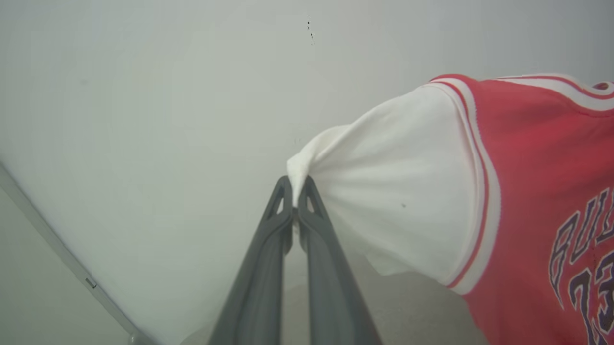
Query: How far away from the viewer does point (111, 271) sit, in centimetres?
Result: 61.0 cm.
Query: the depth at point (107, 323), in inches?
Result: 22.6 in.
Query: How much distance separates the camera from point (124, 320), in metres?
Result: 0.625 m.
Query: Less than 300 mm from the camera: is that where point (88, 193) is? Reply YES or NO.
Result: NO.
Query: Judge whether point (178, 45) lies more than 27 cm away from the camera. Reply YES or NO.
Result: YES.
